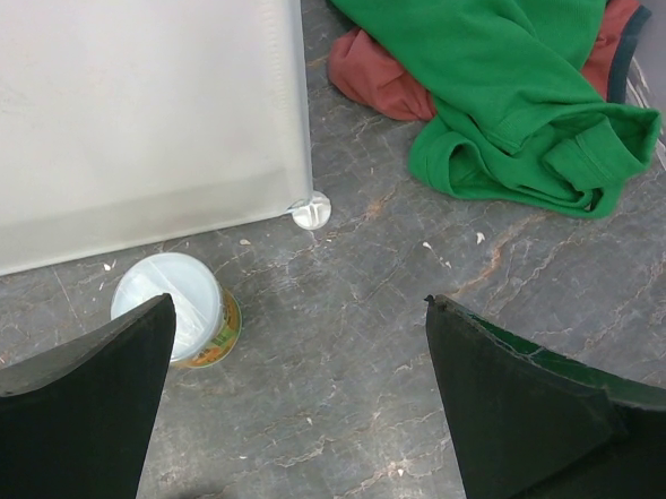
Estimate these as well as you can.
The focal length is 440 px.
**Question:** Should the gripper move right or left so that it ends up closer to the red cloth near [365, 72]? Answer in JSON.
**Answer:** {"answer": "right"}

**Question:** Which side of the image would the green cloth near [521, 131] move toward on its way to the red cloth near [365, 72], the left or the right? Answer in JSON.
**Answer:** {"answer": "left"}

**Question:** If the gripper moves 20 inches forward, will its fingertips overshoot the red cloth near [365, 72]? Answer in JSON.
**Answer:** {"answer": true}

